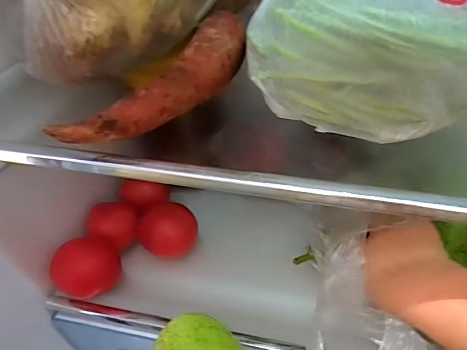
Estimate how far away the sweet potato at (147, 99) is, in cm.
27.8
